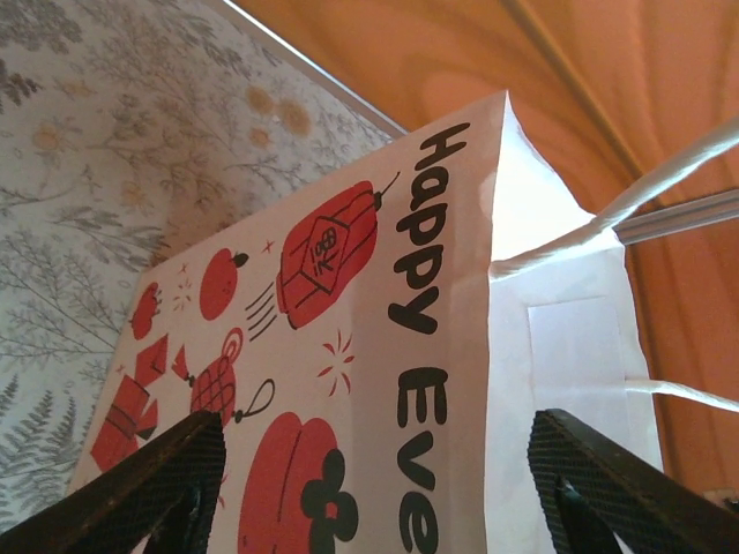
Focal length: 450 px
Tell me how much farther the gripper must advance to line up with the paper bag at 336,346.
=> The paper bag at 336,346 is 4.4 centimeters ahead.
sideways offset the paper bag at 336,346 vs gripper
=> It's 1.2 centimeters left.
